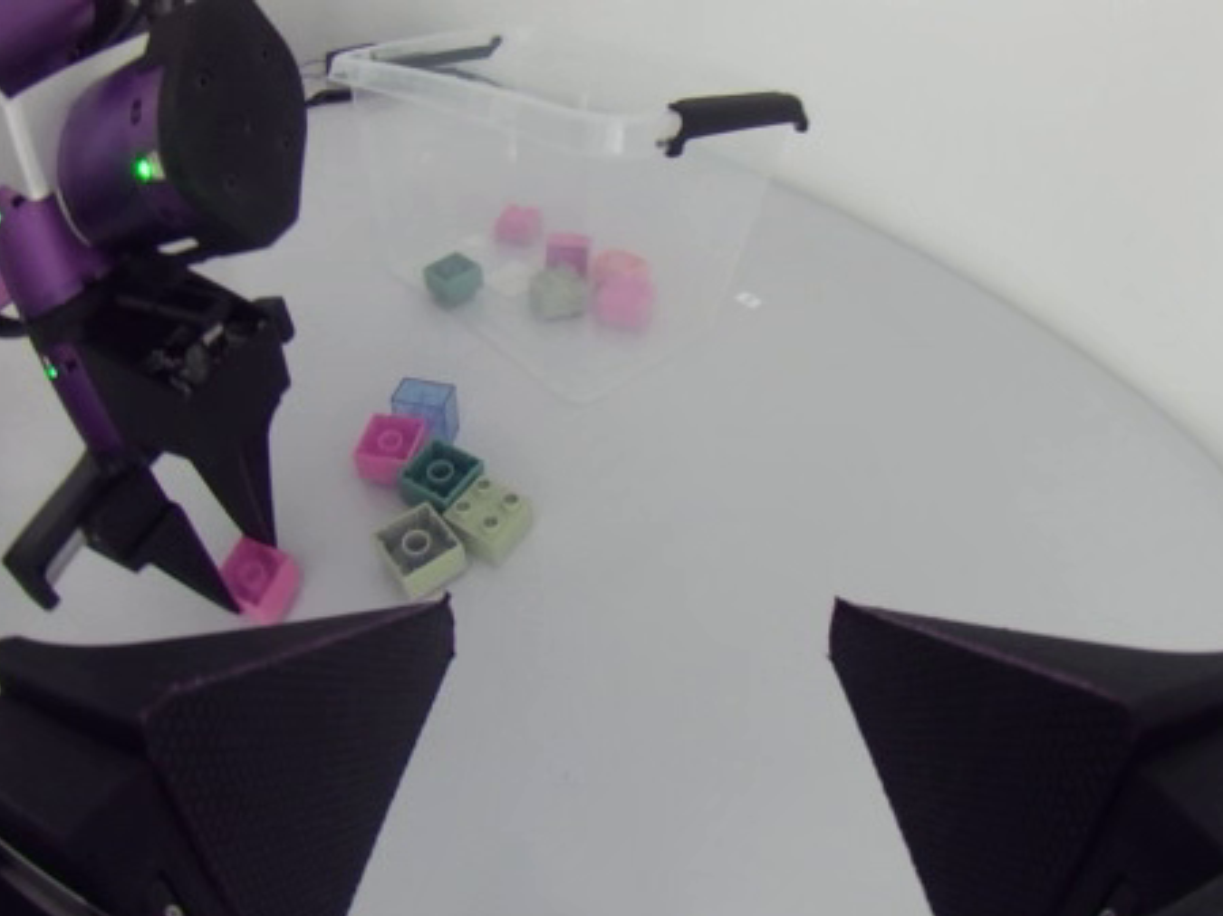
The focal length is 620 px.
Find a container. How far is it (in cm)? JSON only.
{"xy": [569, 153], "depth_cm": 22.5}
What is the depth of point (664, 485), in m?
0.329
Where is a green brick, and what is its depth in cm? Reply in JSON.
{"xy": [490, 515], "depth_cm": 27.4}
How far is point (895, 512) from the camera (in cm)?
33.7
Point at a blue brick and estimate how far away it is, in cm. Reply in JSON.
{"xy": [422, 398], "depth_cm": 30.8}
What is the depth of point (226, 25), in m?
0.102
